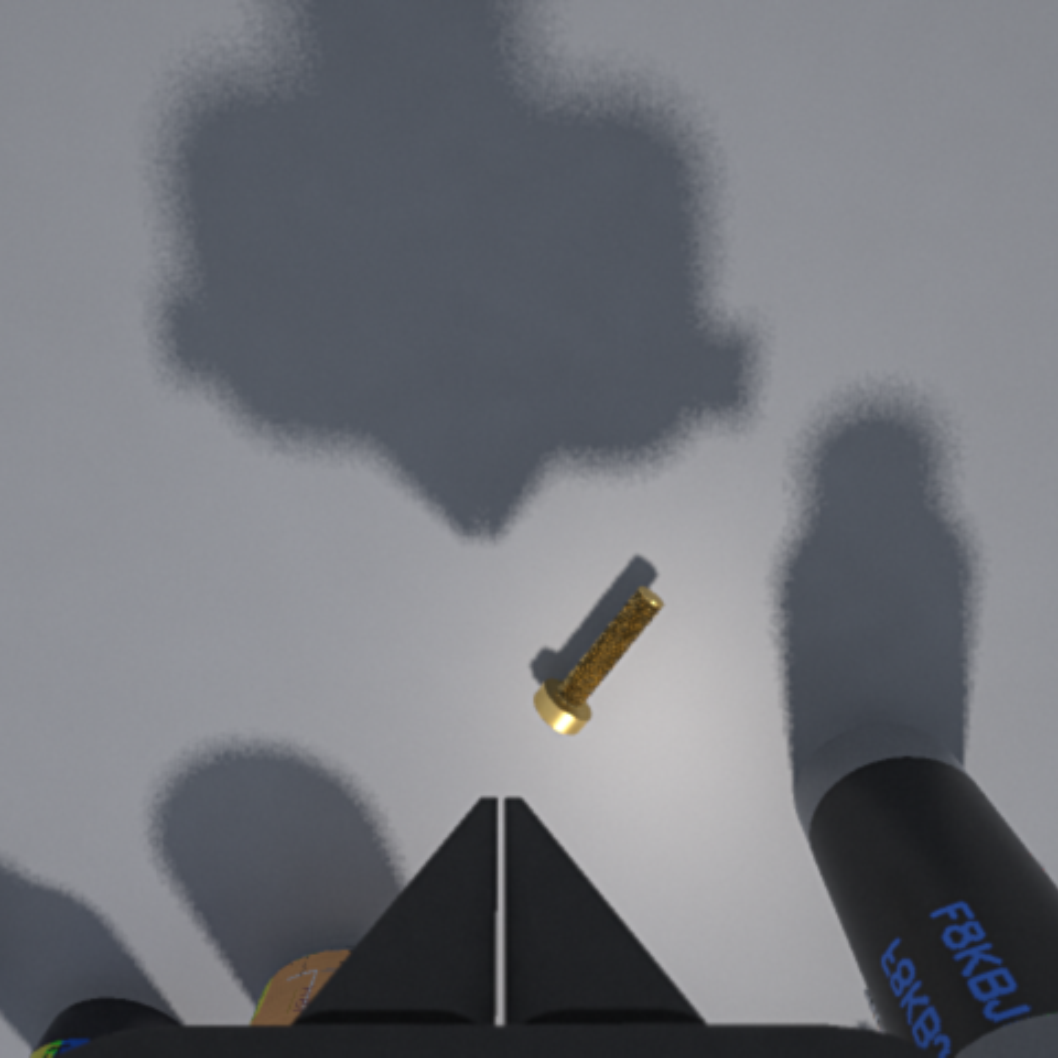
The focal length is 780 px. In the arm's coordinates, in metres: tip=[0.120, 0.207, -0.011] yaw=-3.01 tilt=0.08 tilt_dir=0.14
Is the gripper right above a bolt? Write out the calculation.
Bolt: pixel (594, 666)
Spot straight below the gripper: (520, 662)
Offset right in the image ≈ 0.020 m
Offset up in the image ≈ 0.005 m
Image right, in the arm's axes = (cos(yaw), sin(yaw)) = (cos(-3.01), sin(-3.01)) = (-0.991, -0.131)
Image up, in the arm's axes = (-sin(yaw), cos(yaw)) = (0.131, -0.991)
Move = offset right × image right + offset up × image up = 0.020 × (-0.991, -0.131) + 0.005 × (0.131, -0.991) = (-0.019, -0.008) m
Goal = tip + move = (0.120, 0.207) + (-0.019, -0.008) = (0.101, 0.199) m
Length of the move = √((-0.019)² + (-0.008)²) = 0.021 m
Lined up (within 0.02 m)? 0.021 ≥ 0.02, so no
